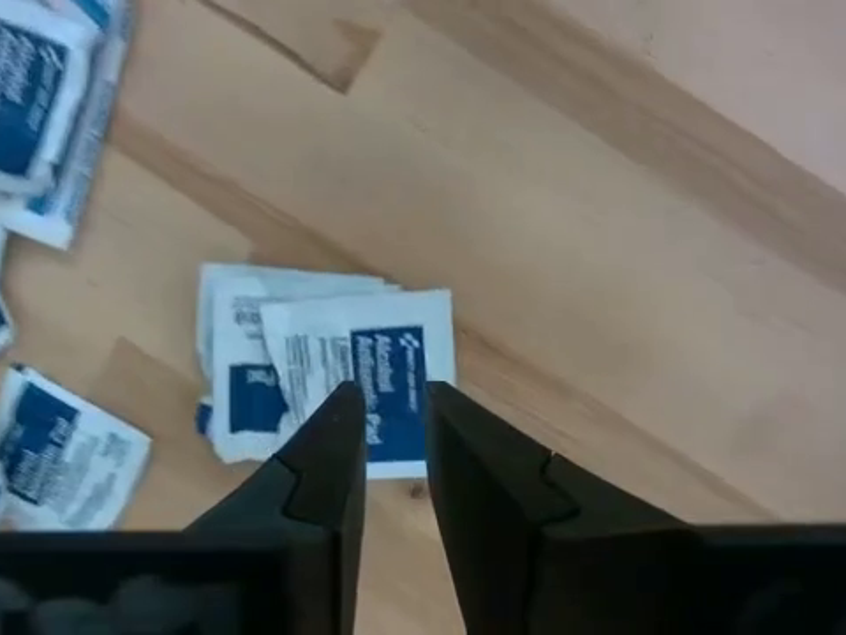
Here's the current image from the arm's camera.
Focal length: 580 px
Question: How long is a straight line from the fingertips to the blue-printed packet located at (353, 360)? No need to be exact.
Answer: Roughly 2 in.

